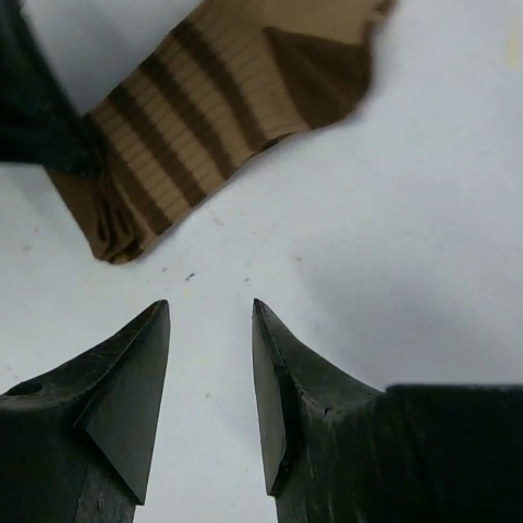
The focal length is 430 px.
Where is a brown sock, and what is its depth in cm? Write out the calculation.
Location: (251, 73)
Edge pixels: (175, 28), (259, 152)
Apparent size = sqrt((259 - 175)**2 + (152 - 28)**2) = 150 px
Physical size ~ 7.8 cm
Distance from the camera = focal length * physical size / apparent size = 430 * 7.8 / 150 = 22.4 cm
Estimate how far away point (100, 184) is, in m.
0.239
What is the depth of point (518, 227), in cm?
20.6
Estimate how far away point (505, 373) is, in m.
0.220
